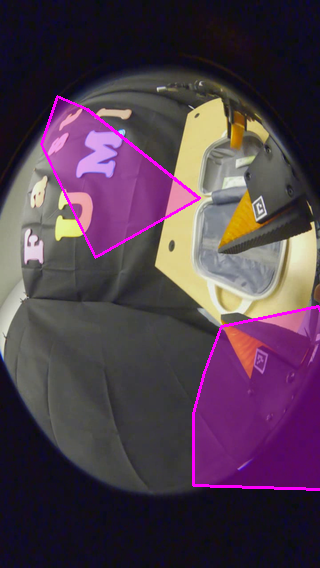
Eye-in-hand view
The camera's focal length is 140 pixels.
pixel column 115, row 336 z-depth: 91.3 cm
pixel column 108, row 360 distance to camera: 71.3 cm
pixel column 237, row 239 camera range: 10.0 cm
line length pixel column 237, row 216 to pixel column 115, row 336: 103.0 cm
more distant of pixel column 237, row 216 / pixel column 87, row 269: Pixel column 87, row 269
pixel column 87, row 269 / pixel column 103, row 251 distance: 22.7 cm
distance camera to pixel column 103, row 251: 96.6 cm
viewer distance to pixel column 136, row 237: 99.9 cm
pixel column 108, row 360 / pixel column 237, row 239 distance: 90.9 cm
